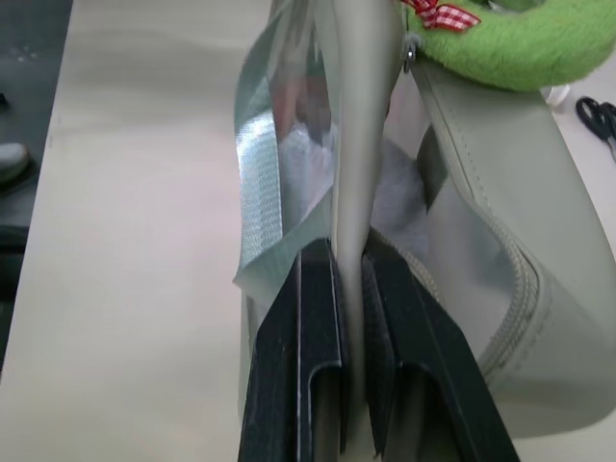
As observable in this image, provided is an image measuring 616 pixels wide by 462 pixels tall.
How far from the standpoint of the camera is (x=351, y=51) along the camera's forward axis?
0.303 ft

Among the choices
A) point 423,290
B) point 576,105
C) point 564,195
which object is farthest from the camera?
point 576,105

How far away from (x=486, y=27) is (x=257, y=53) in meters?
0.115

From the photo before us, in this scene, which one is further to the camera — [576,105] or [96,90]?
[576,105]

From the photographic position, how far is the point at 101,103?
0.934 ft

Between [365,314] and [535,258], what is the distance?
48 millimetres

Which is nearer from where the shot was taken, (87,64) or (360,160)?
(360,160)

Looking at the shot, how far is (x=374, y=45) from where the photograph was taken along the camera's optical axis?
0.094 metres

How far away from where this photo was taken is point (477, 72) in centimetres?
11.9

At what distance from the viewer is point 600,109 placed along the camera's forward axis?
44.1 centimetres

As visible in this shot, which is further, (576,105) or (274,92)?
(576,105)

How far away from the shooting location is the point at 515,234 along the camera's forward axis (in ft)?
0.320

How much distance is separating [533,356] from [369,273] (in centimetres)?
3.9

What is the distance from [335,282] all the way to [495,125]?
8.0cm

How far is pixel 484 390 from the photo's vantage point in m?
0.057

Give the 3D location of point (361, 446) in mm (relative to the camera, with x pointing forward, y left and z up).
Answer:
(70, -11, -40)

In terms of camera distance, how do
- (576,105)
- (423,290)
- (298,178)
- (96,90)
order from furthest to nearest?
1. (576,105)
2. (96,90)
3. (298,178)
4. (423,290)

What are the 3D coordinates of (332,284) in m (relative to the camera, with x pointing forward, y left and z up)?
(0.071, -0.005, -0.010)

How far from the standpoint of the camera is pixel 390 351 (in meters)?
0.061

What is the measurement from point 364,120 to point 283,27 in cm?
11.7

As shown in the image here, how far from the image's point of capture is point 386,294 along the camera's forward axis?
68 mm

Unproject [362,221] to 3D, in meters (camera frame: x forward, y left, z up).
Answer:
(0.080, -0.012, 0.002)

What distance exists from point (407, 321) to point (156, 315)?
0.172 meters
